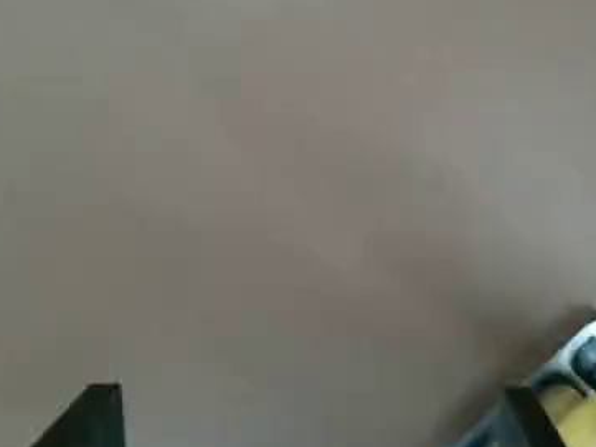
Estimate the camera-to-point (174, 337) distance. Somewhere near 0.542 meters.
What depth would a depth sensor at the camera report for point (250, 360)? 0.545 meters.
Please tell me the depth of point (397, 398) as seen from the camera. The camera is 0.548 meters from point (397, 398).
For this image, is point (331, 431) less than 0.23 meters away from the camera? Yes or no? No
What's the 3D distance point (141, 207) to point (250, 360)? Roughly 0.155 meters.
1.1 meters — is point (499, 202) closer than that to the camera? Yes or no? Yes
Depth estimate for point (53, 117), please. That's 0.497 meters.
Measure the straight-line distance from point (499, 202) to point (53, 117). I get 0.350 meters.
